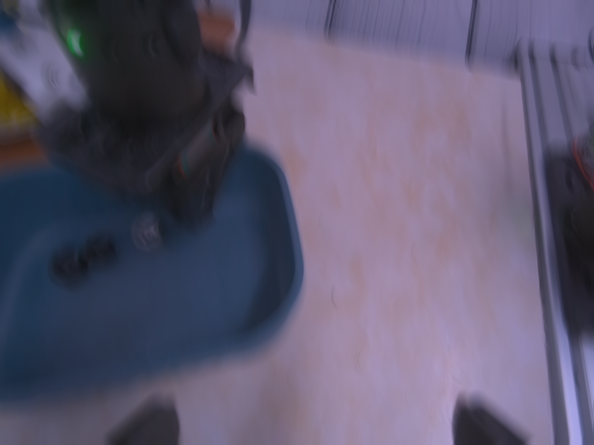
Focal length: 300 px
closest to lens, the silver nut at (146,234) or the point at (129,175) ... the point at (129,175)
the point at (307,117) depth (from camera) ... 364 mm
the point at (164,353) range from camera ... 216 mm
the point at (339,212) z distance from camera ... 288 mm
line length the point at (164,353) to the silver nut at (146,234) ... 97 mm
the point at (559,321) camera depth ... 231 mm
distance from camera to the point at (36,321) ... 228 mm
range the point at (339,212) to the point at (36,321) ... 256 mm
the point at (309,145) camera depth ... 338 mm
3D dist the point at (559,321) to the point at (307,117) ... 305 mm
